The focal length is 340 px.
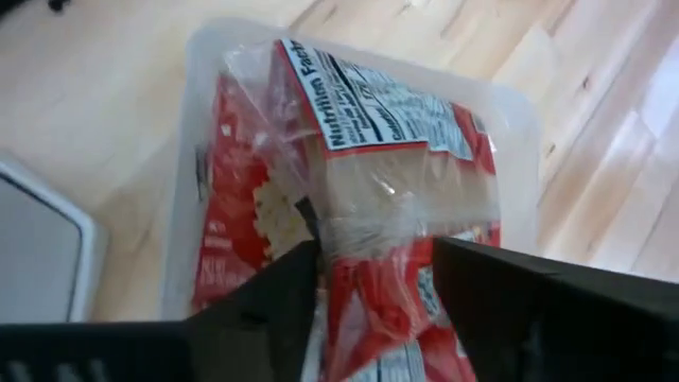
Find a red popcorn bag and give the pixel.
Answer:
(383, 159)

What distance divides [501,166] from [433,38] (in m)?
0.11

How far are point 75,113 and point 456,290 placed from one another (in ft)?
0.64

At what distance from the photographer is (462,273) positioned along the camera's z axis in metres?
0.08

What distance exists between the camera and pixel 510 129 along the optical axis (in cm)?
27.9

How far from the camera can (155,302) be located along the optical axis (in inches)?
7.01

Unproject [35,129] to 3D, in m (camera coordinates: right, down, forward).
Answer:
(-0.150, -0.031, 0.165)

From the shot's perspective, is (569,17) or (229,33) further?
(569,17)

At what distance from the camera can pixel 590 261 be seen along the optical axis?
11.72 inches

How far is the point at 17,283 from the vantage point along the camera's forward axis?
15.5cm

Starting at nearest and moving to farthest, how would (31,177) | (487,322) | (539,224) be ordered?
(487,322) → (31,177) → (539,224)

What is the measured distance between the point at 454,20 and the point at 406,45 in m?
0.05

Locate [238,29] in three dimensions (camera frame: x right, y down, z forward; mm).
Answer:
(-63, -100, 206)

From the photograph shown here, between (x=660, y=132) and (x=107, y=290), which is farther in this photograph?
(x=660, y=132)

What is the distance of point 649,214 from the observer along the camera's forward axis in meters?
0.33

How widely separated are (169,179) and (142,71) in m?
0.06

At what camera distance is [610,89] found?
327 millimetres

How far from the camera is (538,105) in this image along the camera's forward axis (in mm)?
293
